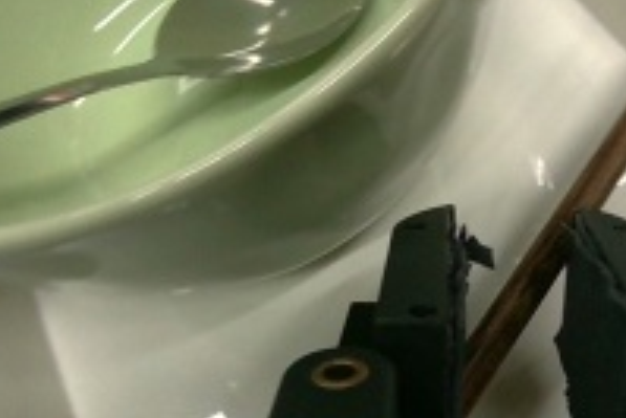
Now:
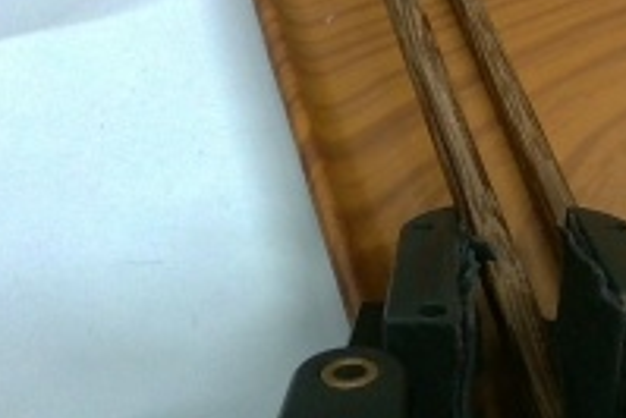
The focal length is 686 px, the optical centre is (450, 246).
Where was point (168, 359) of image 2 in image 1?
out of view
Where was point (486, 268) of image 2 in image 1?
on the gripper
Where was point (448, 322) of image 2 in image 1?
on the gripper
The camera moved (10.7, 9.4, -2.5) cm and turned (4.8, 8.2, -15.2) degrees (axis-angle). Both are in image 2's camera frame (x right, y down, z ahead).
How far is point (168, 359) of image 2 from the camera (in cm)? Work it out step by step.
Match in image 1: out of view, so can't triangulate
Depth: about 10.9 cm
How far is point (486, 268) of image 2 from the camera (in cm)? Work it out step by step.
Match in image 1: it moves with the camera, so can't triangulate
Depth: about 9.6 cm
